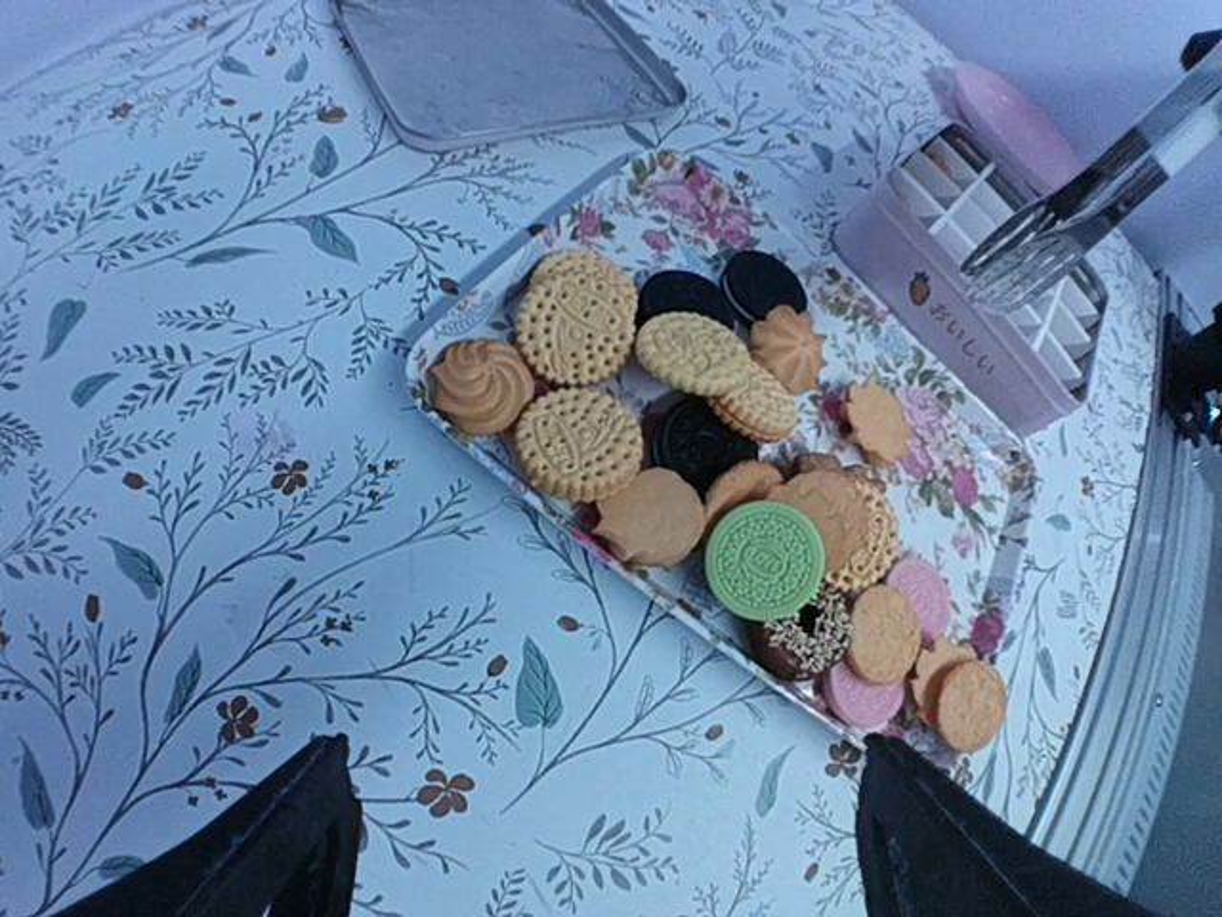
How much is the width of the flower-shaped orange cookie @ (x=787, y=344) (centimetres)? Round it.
About 3 cm.
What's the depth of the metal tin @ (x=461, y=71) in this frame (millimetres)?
Roughly 330 mm.
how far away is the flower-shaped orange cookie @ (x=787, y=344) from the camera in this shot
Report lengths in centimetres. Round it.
I'd estimate 29 cm.
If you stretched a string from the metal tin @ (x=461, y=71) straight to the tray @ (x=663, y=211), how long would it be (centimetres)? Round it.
They're about 15 cm apart.
